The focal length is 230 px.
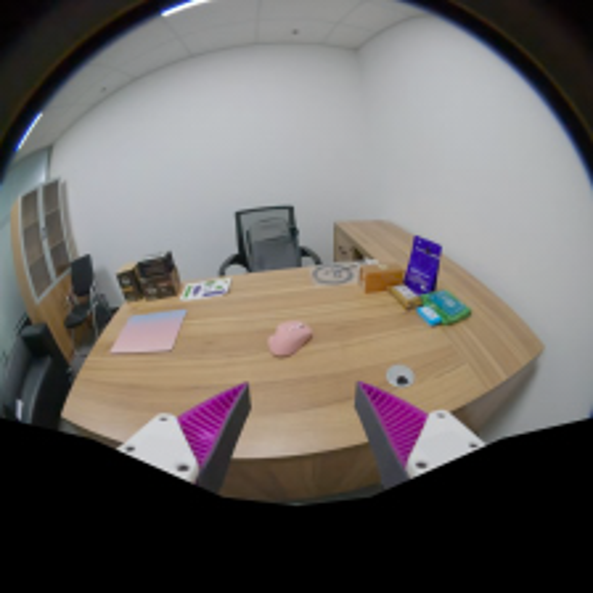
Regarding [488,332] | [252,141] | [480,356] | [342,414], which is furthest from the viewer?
[252,141]

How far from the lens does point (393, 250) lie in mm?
1122

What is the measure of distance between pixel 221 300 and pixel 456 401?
771mm

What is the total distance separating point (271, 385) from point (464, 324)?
595 mm

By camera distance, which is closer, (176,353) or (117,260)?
(176,353)

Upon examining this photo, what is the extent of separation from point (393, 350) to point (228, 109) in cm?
206.1

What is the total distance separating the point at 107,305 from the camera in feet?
6.542

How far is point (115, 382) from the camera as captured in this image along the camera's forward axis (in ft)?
1.461

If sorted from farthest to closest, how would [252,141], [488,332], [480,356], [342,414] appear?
1. [252,141]
2. [488,332]
3. [480,356]
4. [342,414]

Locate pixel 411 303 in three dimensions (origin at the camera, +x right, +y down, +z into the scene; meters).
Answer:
(0.358, 0.023, 0.663)

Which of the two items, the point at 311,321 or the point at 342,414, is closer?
the point at 342,414

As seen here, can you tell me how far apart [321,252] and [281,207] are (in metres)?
0.681

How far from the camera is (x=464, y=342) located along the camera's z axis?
1.681ft

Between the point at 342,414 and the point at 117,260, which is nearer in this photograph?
the point at 342,414

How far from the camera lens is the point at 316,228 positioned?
2.010 metres

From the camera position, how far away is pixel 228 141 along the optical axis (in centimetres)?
154.4

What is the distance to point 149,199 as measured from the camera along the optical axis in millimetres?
1660

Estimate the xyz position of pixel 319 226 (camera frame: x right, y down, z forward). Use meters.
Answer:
(0.196, -0.620, 2.001)

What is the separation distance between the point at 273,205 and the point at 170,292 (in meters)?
1.327

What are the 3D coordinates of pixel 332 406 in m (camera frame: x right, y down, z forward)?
(0.069, 0.216, 0.415)

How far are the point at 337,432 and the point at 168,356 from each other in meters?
0.473

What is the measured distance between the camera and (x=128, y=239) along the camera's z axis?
1.789m

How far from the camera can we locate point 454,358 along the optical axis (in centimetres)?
47.1
